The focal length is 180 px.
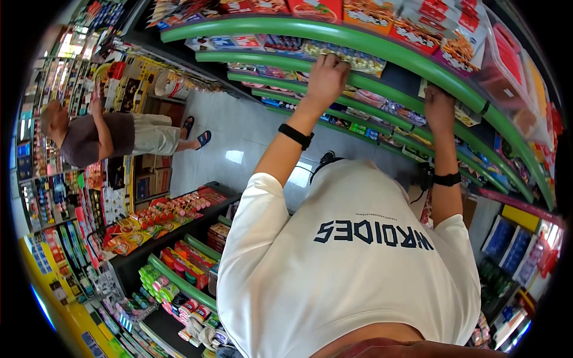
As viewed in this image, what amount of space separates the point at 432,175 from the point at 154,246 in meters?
1.125

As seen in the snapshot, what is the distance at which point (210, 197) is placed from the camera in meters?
1.346

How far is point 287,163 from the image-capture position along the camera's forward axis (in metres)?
0.400

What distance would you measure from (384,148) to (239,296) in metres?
1.301

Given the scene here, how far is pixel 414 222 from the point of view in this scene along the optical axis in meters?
0.284

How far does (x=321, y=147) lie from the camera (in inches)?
51.52

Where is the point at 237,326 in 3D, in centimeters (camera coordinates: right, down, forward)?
(-6.3, 17.9, 15.9)

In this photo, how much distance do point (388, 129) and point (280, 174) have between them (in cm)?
80.1

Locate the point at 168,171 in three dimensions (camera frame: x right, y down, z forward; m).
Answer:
(-1.355, -0.058, 1.732)

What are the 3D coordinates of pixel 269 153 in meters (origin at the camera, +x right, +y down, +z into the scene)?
(-0.045, -0.051, 0.399)

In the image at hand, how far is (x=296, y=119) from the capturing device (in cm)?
39.6

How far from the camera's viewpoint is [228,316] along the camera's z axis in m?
0.168

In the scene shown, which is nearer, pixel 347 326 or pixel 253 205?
pixel 347 326

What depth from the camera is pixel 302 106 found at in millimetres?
395

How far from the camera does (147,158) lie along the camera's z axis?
140.8cm

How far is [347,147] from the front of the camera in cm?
139.8

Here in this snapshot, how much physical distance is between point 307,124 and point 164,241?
0.889m

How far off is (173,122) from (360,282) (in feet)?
6.353

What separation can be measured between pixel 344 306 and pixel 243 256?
0.515 feet
